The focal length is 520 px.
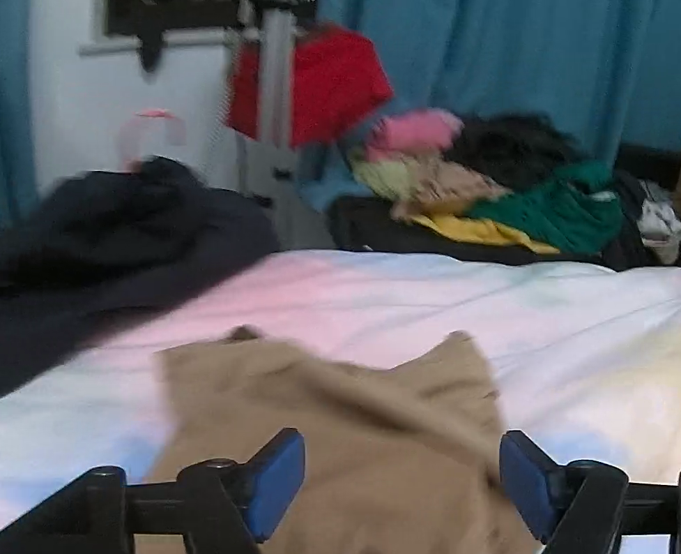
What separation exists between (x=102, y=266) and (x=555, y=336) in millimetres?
434

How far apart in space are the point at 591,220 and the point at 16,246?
3.713 ft

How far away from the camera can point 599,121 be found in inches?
60.00

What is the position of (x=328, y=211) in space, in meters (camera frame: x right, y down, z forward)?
(-0.031, -0.166, 1.309)

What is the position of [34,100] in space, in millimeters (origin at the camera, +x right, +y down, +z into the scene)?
(-1101, -634, 1546)

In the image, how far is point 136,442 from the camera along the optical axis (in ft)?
1.123

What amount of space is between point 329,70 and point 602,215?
2.353 feet

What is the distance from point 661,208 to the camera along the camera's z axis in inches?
52.12

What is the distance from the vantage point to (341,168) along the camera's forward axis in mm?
1415

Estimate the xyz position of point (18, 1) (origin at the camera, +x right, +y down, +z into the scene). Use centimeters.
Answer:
(-112.3, -94.2, 133.7)

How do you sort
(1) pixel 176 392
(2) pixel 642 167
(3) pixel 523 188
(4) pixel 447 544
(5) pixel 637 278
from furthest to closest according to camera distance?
(2) pixel 642 167
(3) pixel 523 188
(5) pixel 637 278
(1) pixel 176 392
(4) pixel 447 544

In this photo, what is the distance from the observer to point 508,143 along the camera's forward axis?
4.188ft

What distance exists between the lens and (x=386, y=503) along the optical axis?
243 mm

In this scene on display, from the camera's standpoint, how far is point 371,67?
3.685 ft

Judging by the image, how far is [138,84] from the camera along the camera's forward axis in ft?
5.068

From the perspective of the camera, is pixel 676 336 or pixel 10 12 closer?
pixel 676 336

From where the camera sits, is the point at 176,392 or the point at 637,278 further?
the point at 637,278

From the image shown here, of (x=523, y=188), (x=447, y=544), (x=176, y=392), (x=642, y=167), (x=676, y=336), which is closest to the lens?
(x=447, y=544)

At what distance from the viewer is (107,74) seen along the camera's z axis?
1526 millimetres

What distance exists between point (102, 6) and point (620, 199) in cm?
167.4

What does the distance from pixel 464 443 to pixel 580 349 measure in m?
0.243

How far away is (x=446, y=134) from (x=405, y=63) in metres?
0.245
